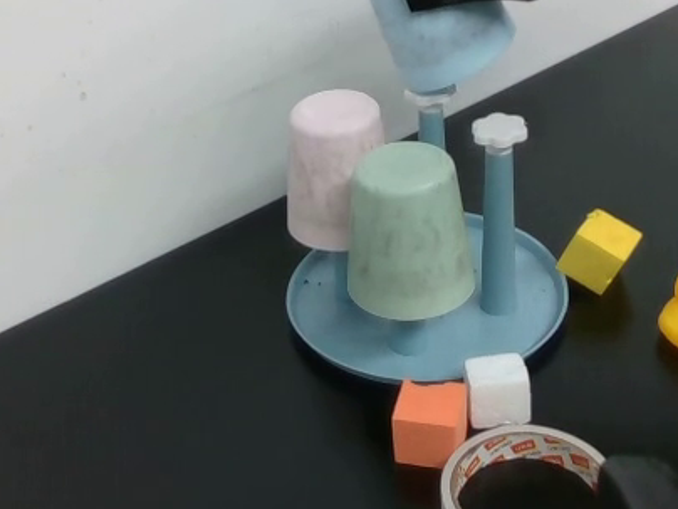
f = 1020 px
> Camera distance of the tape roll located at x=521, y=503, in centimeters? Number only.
57.1
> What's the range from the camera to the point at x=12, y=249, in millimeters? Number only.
713
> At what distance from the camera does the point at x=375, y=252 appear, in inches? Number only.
23.8
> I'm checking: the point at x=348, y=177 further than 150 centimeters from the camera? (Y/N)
N
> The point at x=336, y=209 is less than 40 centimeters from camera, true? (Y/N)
N
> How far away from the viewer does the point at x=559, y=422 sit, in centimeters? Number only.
62.4
